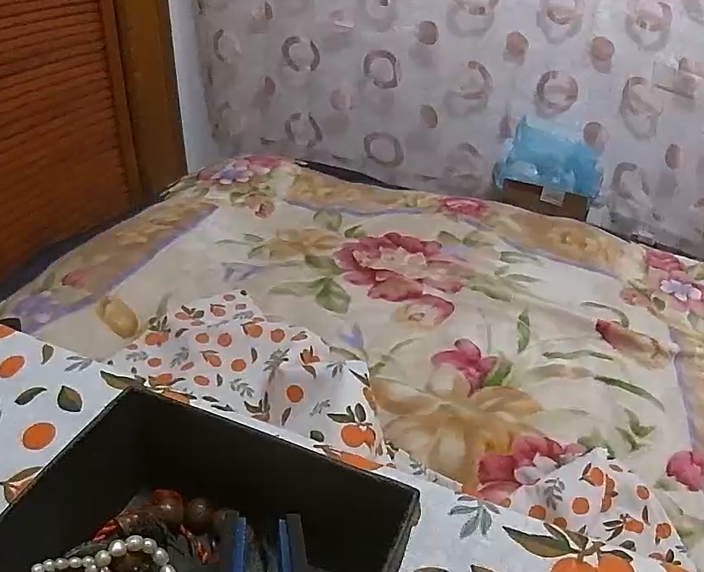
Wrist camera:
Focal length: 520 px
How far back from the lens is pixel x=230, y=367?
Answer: Close to 0.693 meters.
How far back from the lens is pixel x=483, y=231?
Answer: Close to 1.173 meters.
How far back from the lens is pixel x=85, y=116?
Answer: Close to 1.048 meters.
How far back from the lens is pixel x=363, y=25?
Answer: Close to 1.798 meters.
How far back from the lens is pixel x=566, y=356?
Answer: Close to 0.795 meters.
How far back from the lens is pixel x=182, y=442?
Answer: Close to 0.197 meters.
